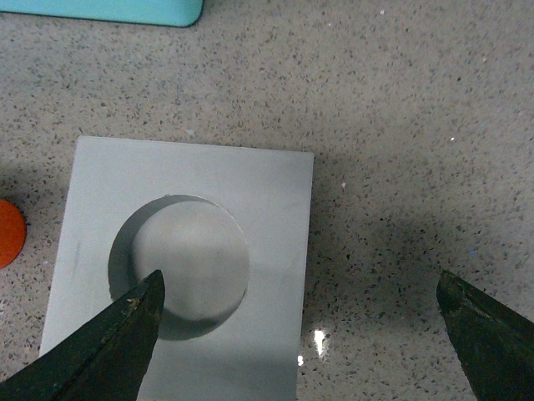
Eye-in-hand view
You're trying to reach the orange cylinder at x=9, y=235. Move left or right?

Left.

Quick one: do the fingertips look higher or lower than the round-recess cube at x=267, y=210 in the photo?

Lower.

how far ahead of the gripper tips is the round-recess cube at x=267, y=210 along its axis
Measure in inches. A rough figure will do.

1 in.

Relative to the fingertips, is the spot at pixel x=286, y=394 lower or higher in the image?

Lower.

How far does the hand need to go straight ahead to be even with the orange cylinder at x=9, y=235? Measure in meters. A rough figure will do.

0.08 m.

